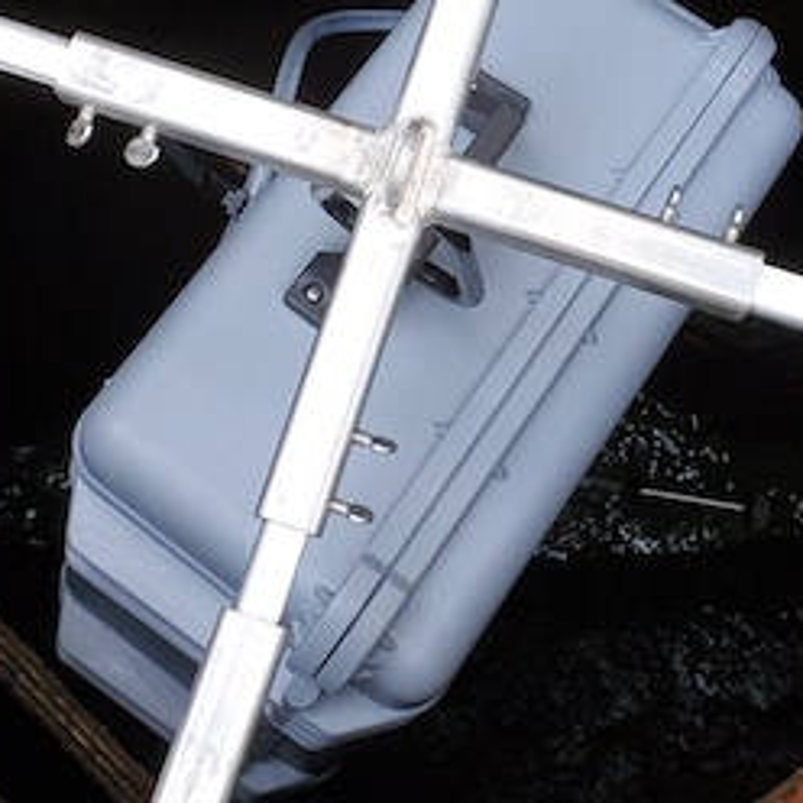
If you measured from the camera, would the grey plastic case at (429, 393) or pixel (522, 730) be closer?

the grey plastic case at (429, 393)

Work out how far the circular manhole opening at (89, 257) is from the camera's viewpoint. Say it as you would aloud.

one hundred thirty centimetres

From the camera, how far is pixel (11, 435)? Say it as you would aloud.

one hundred twenty-eight centimetres

Say the depth of pixel (633, 623). Say it as you would aloud.

one hundred twenty-four centimetres

